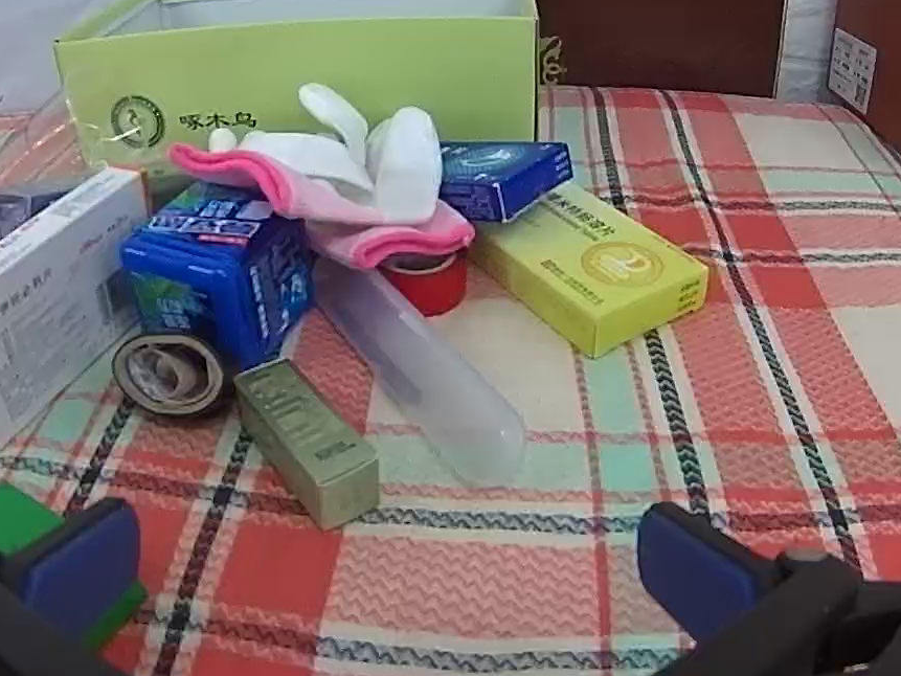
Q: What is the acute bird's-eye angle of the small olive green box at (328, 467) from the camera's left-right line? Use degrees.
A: Roughly 52°.
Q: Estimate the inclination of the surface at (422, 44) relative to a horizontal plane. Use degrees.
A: Roughly 90°.
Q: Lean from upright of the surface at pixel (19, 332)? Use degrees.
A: Roughly 2°.
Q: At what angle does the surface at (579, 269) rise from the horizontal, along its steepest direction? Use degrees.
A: Roughly 2°.
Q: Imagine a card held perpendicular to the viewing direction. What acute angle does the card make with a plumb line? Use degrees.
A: Roughly 38°.
